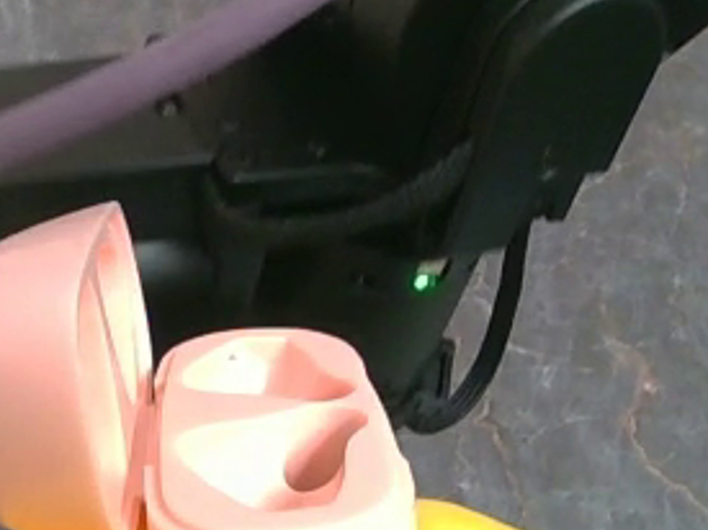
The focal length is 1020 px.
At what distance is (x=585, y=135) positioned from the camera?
17.7cm

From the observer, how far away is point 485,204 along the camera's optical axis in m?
0.18

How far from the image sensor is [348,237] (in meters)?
0.20

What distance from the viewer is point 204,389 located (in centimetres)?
9.5

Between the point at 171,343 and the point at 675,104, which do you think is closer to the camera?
the point at 171,343

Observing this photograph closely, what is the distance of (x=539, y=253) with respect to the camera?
53.7cm

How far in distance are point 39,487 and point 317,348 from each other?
3.5 centimetres

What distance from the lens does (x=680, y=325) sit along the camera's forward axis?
0.51m

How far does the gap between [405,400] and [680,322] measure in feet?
0.98

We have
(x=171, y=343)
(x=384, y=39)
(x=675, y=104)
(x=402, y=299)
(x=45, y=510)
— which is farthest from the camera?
(x=675, y=104)

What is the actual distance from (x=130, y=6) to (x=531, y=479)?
431mm

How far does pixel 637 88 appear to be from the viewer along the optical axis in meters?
0.17

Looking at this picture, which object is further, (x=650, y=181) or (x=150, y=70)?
(x=650, y=181)

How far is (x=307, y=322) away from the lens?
0.707ft

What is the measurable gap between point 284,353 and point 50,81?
107 millimetres

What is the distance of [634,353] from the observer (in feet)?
1.62

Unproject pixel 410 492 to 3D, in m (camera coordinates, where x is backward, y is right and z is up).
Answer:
(-0.074, 0.004, -0.016)

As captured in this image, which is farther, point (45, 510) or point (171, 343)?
point (171, 343)

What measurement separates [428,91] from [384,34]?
0.01 meters

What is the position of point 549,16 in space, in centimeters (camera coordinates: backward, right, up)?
(-15.6, 3.0, 3.8)

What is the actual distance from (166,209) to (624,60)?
0.08 m

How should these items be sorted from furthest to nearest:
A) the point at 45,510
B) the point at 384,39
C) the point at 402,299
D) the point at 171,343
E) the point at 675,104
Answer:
the point at 675,104
the point at 402,299
the point at 171,343
the point at 384,39
the point at 45,510

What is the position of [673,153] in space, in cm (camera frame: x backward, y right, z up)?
(-60.0, 18.5, 6.6)
